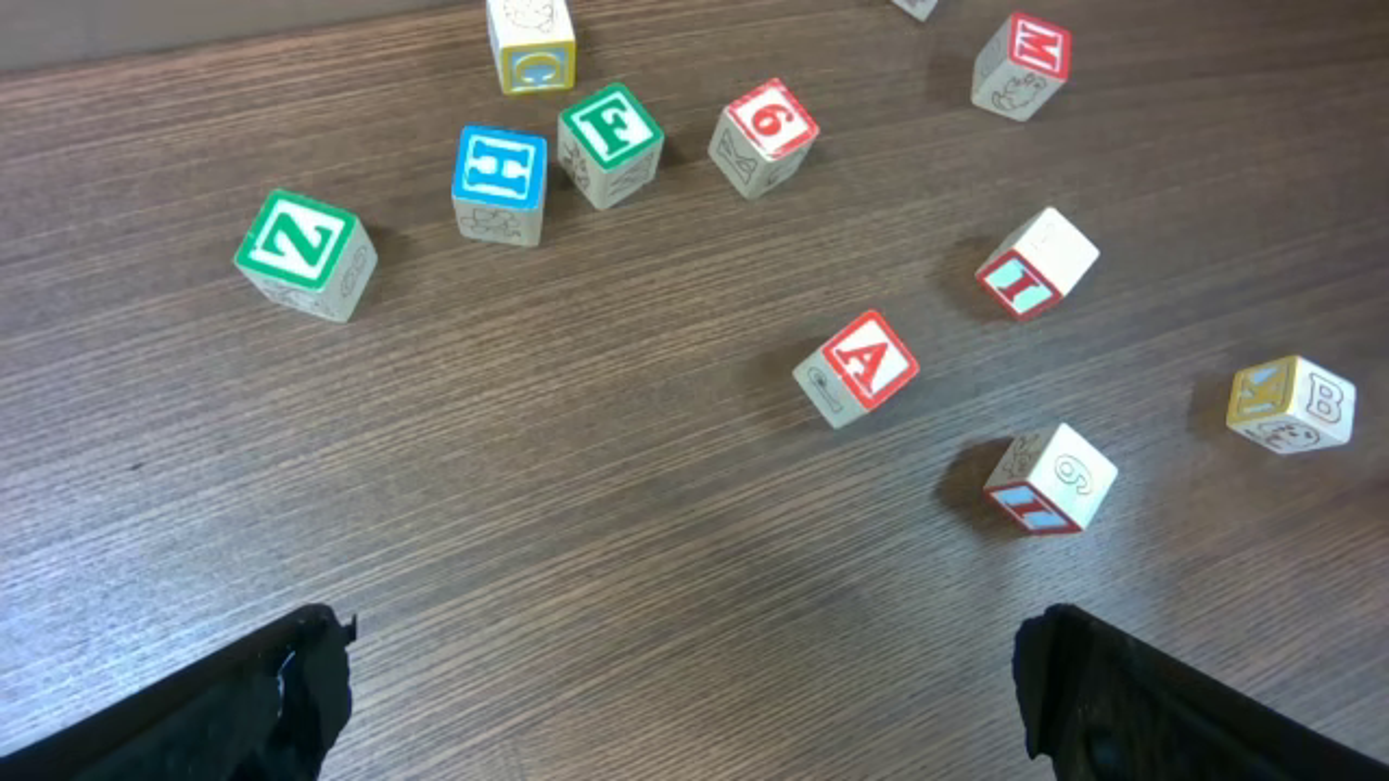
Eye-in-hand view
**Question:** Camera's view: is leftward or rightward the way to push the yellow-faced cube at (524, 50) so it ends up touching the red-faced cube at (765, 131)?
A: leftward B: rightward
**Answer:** B

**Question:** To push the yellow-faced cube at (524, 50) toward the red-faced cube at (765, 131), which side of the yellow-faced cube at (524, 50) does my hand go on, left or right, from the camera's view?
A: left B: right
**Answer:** A

